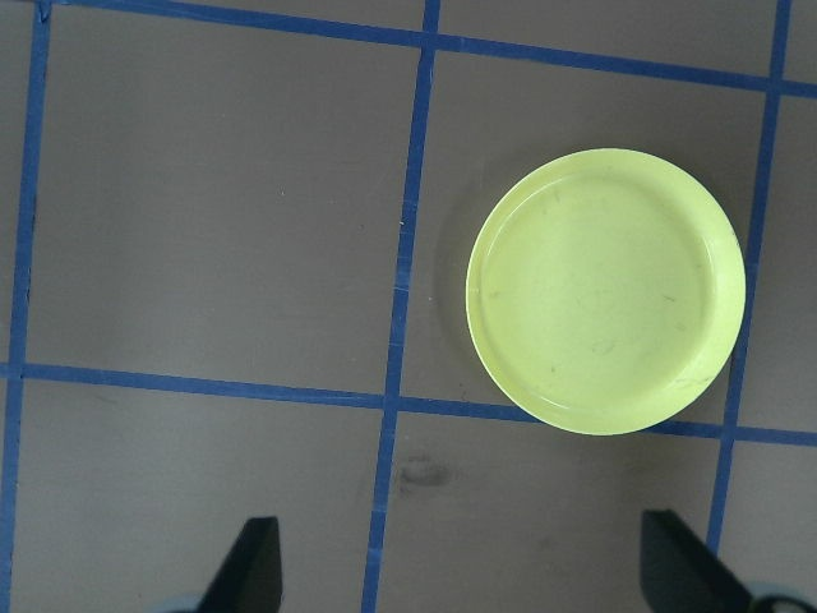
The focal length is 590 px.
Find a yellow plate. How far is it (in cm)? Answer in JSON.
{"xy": [605, 290], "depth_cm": 39.4}
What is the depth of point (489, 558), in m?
0.407
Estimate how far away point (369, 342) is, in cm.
39.0
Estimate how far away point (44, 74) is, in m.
0.365
